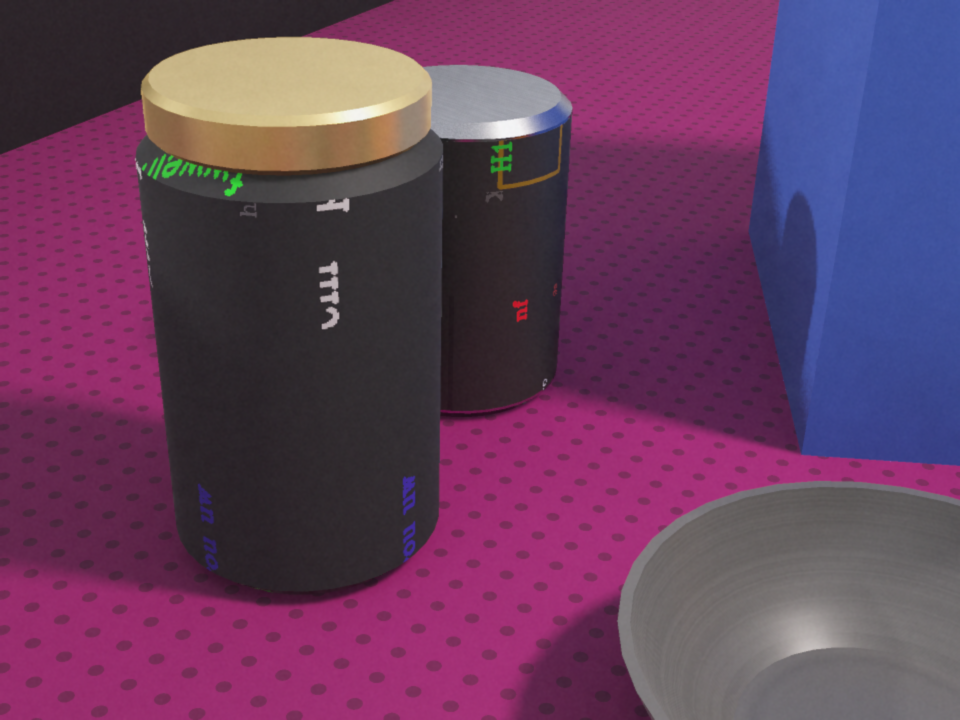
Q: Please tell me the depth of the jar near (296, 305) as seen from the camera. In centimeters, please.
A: 32.2 cm
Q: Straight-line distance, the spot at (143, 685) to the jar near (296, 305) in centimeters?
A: 11.0 cm
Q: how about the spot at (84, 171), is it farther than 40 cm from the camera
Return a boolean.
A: true
